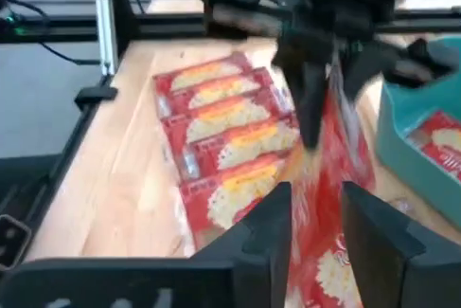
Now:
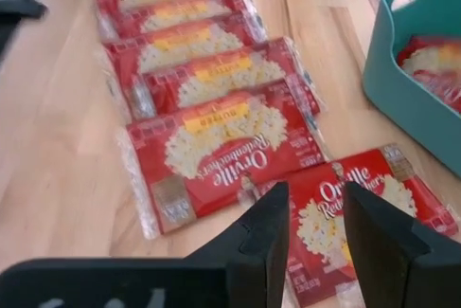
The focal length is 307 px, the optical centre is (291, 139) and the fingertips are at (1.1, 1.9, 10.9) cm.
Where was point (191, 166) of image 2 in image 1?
[228, 218]
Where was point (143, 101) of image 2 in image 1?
[190, 165]
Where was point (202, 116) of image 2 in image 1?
[237, 176]
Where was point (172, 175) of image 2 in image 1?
[213, 226]
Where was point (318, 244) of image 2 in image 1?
[334, 287]
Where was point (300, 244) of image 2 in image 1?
[317, 287]
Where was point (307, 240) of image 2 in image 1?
[324, 284]
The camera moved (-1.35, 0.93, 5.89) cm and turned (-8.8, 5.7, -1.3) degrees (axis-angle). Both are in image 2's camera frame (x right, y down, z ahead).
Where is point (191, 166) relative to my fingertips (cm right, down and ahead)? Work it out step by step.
Match in image 1: (228, 218)
Lens distortion: small
Corrected for the turn = (228, 218) rotated by (8.8, -5.7, 1.3) degrees = (196, 169)
Shift in x = 196 - 191 = 5 px, too small to triangulate
Estimated depth ≈ 26.7 cm
Right of the camera = (x - centre x) · depth / focal length = (191 - 291) · 26.7 / 307 = -8.7 cm
Down from the camera = (y - centre y) · depth / focal length = (166 - 139) · 26.7 / 307 = 2.3 cm
Offset = (right, down, depth) - fingertips = (-8.7, 2.3, 26.7) - (1.1, 1.9, 10.9) = (-9.8, 0.4, 15.8) cm
Between the fingers? no
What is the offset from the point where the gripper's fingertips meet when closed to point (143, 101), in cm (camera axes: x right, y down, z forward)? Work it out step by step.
Match in image 1: (190, 165)
Lens distortion: small
Corrected for the turn = (190, 165) rotated by (8.8, -5.7, 1.3) degrees = (155, 115)
Shift in y = 115 - 101 = 14 px
Pixels from centre = 115 - 139 = -24 px
Depth = (focal length · move down - pixels from centre · move ahead) / shift = (307 · 0.93 - (-24) · 5.89) / 14 = (285.51 - (-141.36)) / 14 = 426.87 / 14 = 30.5 cm
Right of the camera = (x - centre x) · depth / focal length = (143 - 291) · 30.5 / 307 = -14.7 cm
Down from the camera = (y - centre y) · depth / focal length = (101 - 139) · 30.5 / 307 = -3.8 cm
Offset = (right, down, depth) - fingertips = (-14.7, -3.8, 30.5) - (1.1, 1.9, 10.9) = (-15.8, -5.7, 19.6) cm
Between the fingers? no
